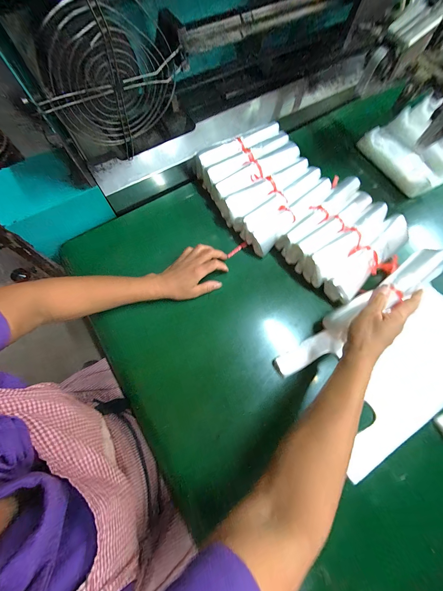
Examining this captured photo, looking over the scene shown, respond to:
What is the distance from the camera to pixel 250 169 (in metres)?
0.441

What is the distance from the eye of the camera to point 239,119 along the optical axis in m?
0.457

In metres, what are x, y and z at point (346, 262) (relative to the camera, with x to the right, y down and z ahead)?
(0.232, -0.062, 0.399)

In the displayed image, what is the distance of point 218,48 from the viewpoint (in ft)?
1.117

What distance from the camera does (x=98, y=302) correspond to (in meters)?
0.358

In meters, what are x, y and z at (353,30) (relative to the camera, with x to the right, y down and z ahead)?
(0.256, -0.512, 0.418)

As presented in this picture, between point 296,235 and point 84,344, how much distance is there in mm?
1097

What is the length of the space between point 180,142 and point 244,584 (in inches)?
23.67

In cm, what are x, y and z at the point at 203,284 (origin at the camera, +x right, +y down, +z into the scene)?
(-3.4, -2.1, 40.9)

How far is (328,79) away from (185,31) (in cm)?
38.8

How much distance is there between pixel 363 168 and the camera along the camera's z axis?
2.183 feet

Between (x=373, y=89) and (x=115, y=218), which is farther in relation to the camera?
(x=115, y=218)

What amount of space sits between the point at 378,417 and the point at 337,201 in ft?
1.287

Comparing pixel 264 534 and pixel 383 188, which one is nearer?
pixel 264 534

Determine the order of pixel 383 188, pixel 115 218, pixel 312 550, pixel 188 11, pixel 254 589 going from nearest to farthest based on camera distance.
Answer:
pixel 254 589, pixel 312 550, pixel 188 11, pixel 115 218, pixel 383 188

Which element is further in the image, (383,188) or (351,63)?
(383,188)

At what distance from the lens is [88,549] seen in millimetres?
174

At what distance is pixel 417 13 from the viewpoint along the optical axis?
11.65 inches

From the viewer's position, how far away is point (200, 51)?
0.330 m

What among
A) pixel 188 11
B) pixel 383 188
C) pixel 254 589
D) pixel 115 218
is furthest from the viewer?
pixel 383 188

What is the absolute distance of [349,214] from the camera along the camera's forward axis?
0.419 m

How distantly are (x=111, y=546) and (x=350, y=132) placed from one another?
916 millimetres

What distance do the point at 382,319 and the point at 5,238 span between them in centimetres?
110.1
